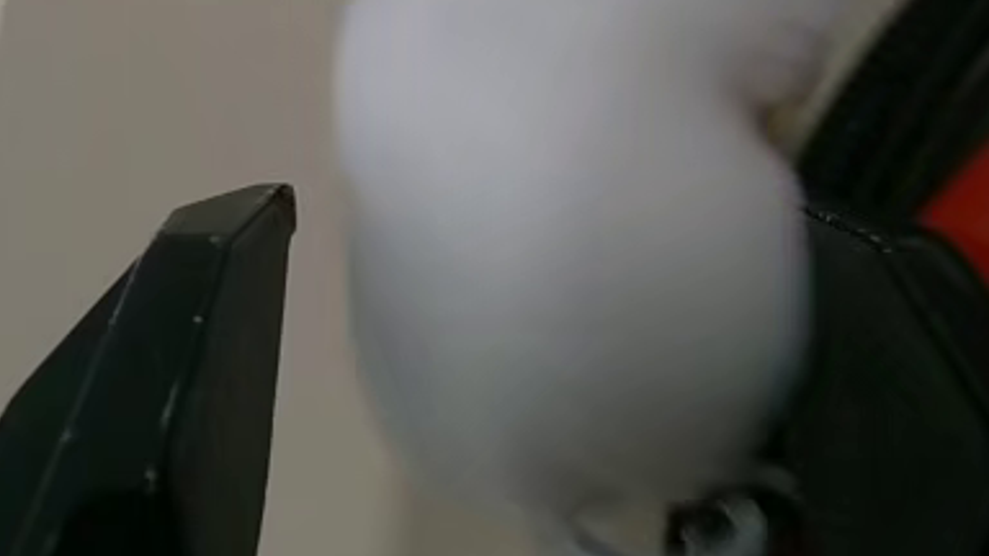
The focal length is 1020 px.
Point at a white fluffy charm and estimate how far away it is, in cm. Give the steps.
Pixel: (573, 50)
Endpoints: (352, 195), (801, 233)
Apparent size = √((801 − 352)² + (233 − 195)²) = 451 px
Actual size ≈ 3.7 cm
Depth = focal length × actual size ÷ apparent size = 1020 × 3.7 ÷ 451 = 8.4 cm
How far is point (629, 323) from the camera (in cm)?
7.8
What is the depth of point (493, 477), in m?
0.082
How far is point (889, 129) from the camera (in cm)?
9.1
